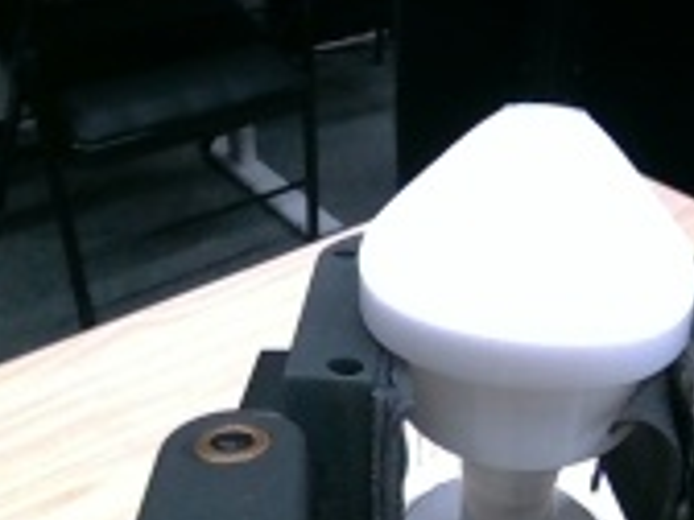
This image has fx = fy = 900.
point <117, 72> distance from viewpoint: 1370 mm
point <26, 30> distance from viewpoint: 1167 mm
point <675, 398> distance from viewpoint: 85 mm
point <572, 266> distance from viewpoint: 85 mm
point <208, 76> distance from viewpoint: 1396 mm
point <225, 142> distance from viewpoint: 2069 mm
